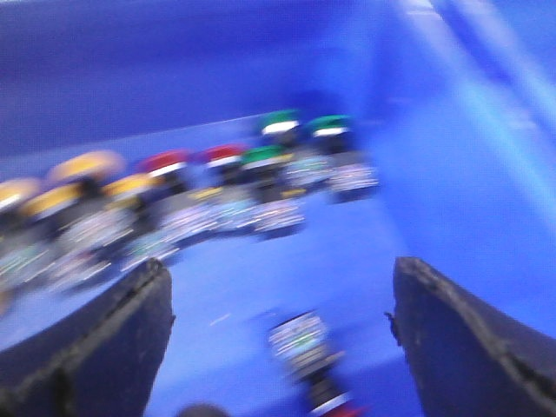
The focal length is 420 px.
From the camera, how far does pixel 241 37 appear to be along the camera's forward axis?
332 millimetres

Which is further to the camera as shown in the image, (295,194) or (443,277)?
(295,194)

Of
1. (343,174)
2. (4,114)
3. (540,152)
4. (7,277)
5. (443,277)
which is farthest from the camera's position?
(343,174)

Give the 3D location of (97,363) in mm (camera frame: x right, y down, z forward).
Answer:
(-32, 30, 75)

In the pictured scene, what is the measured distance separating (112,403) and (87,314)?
1.7 cm

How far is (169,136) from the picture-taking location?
15.79 inches

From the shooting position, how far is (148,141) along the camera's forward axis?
39.5 centimetres

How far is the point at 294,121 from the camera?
0.402m

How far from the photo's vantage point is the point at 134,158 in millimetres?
386

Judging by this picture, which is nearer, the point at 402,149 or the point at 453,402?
the point at 453,402

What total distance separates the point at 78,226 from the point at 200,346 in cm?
12.6

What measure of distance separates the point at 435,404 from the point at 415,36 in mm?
264

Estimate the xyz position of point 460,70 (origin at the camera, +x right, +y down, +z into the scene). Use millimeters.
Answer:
(116, -76, 276)

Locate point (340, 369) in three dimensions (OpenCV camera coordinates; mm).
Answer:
(47, 139, 331)

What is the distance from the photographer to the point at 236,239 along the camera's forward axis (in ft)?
1.214

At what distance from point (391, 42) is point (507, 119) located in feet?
0.359

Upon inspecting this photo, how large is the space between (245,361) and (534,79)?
28.3 cm

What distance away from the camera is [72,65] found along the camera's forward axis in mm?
301

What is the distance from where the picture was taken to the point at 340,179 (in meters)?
0.379

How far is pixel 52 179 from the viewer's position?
0.364 metres

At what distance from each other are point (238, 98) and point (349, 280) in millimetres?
192

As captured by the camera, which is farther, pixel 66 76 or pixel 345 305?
pixel 345 305

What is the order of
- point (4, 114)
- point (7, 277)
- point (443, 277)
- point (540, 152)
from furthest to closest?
point (4, 114) → point (7, 277) → point (540, 152) → point (443, 277)
